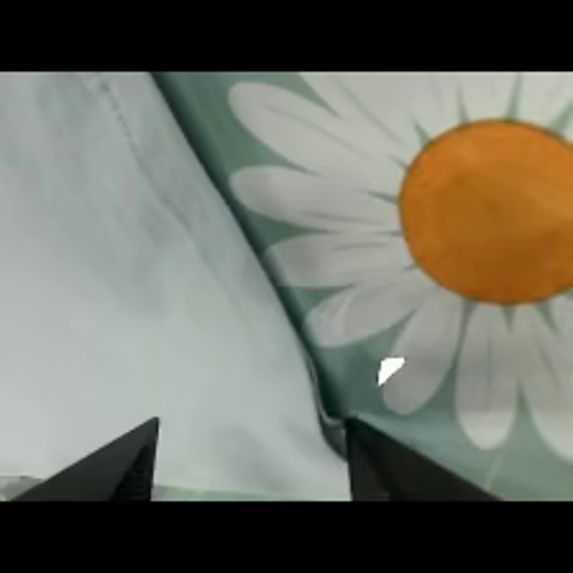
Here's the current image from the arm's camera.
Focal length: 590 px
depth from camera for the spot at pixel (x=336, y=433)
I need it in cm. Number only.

19.4

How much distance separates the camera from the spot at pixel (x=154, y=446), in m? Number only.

0.186

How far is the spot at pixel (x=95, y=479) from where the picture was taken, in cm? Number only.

14.2

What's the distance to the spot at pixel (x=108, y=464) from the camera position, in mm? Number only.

152

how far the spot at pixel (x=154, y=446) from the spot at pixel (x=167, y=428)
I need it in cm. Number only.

5.0

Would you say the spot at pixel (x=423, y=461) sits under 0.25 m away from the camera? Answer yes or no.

Yes.

